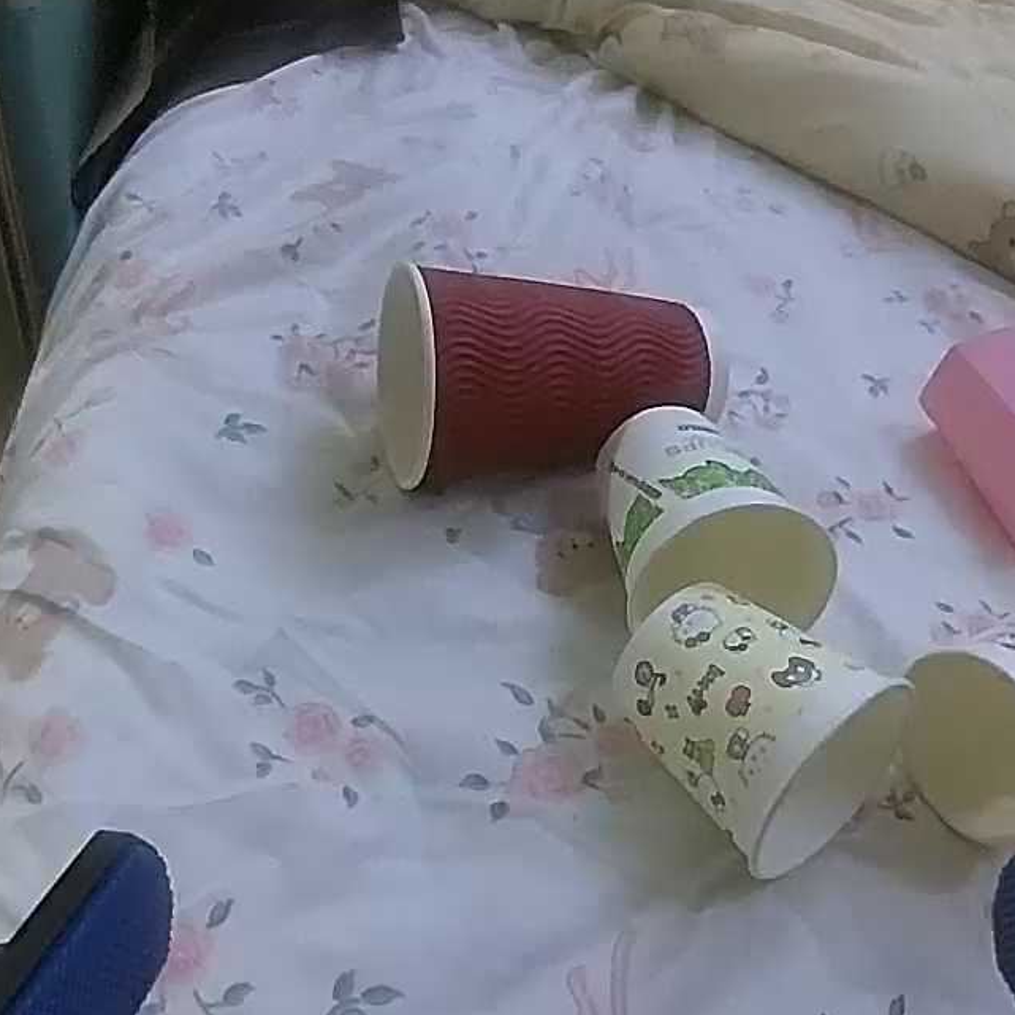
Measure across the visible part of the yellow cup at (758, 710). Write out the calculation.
Physical size ≈ 5.8 cm
Edge pixels: (675, 780), (832, 649)
Size in the image = sqrt((832 - 675)^2 + (780 - 649)^2) = 204 px
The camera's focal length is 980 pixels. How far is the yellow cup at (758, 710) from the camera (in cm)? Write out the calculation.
Depth = focal length * physical size / size in the image = 980 * 5.8 / 204 = 27.9 cm
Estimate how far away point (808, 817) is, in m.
0.281
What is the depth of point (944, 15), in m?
0.722
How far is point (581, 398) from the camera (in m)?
0.357
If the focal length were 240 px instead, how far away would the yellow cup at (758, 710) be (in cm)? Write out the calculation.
Depth = focal length * physical size / size in the image = 240 * 5.8 / 204 = 6.8 cm
